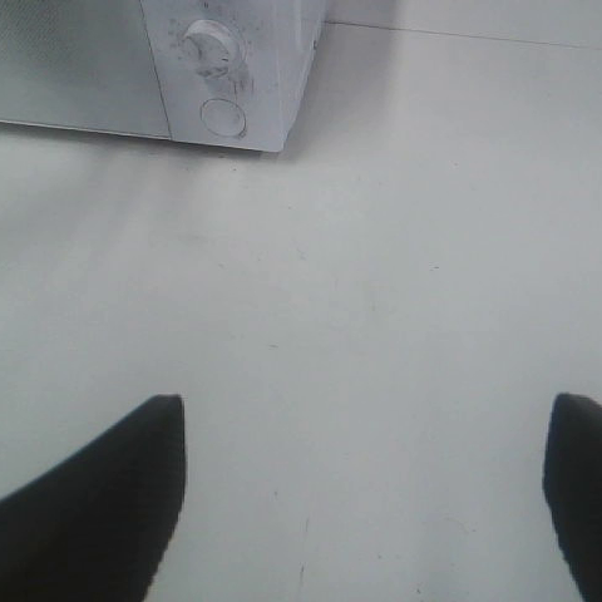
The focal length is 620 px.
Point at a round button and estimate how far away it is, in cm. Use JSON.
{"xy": [222, 116], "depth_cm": 49.4}
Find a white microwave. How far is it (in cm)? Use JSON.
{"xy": [206, 72], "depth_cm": 44.6}
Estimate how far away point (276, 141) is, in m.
0.51
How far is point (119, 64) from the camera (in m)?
0.47
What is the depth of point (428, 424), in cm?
38.6
